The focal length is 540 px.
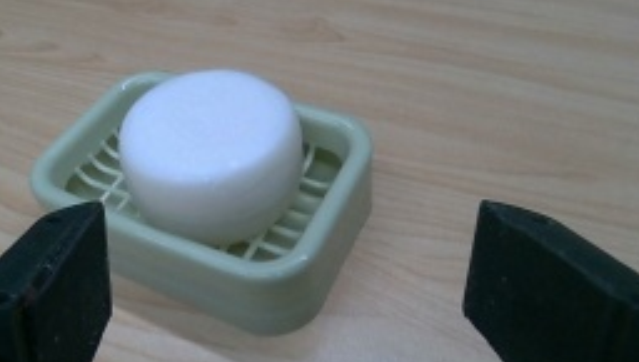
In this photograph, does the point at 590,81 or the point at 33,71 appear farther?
the point at 33,71

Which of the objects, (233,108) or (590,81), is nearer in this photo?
(233,108)

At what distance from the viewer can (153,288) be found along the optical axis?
19.8cm

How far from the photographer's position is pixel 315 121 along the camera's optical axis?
217mm

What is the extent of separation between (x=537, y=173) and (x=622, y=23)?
0.13m

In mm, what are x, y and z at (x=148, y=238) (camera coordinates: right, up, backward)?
(-58, -19, -176)

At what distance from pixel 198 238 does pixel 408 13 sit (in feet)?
0.69

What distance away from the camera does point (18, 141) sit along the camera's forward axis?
26.1 centimetres

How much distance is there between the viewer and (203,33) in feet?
1.06

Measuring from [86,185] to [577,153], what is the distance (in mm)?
207

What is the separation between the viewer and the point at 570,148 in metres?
0.25

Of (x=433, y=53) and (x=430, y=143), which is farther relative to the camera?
(x=433, y=53)

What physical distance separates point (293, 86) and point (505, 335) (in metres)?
0.21

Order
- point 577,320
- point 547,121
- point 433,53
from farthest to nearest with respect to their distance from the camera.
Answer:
point 433,53, point 547,121, point 577,320

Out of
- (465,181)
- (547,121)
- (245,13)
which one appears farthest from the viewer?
(245,13)

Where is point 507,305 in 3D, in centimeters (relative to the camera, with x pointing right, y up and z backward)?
(3.0, -2.0, -9.1)

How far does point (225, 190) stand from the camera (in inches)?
6.78

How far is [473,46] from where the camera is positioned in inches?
11.96

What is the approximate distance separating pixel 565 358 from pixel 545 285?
0.01 m

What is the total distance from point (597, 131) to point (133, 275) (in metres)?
0.21

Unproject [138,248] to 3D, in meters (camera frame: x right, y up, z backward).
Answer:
(-0.063, -0.023, -0.182)

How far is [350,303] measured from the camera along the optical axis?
0.643 ft

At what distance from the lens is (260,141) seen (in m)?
0.18
